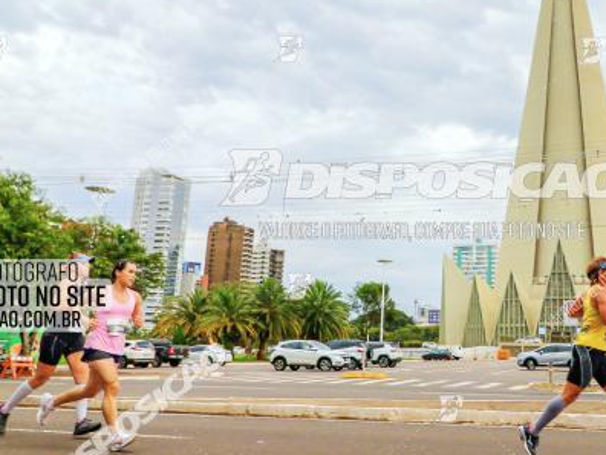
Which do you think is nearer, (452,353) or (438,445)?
(438,445)

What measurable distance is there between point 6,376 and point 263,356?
27.2 m

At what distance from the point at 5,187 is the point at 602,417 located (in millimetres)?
25021

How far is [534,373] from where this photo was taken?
117 ft

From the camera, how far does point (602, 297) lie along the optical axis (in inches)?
226

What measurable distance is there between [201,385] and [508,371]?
23635mm

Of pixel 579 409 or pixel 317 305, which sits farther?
pixel 317 305

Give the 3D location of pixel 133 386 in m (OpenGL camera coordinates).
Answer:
(-4.13, -4.08, -18.49)

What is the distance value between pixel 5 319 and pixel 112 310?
67.6 feet

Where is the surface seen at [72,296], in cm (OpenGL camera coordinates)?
(-243, -75, -802)

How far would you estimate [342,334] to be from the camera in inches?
2015

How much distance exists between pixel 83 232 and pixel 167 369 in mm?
11513

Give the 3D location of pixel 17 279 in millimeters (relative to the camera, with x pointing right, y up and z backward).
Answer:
(-9589, -1787, -25851)

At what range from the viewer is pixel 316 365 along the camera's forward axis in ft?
117

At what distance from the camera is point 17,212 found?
28073 mm

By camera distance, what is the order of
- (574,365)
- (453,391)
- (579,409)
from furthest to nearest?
(453,391) → (579,409) → (574,365)

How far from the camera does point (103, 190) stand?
41.6m

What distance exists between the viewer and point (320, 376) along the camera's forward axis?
29048 millimetres

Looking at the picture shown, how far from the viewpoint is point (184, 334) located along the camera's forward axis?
5158 cm

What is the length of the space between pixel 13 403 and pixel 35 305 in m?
15.0

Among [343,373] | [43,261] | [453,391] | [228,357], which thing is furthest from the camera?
[228,357]

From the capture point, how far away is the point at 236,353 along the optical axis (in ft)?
194
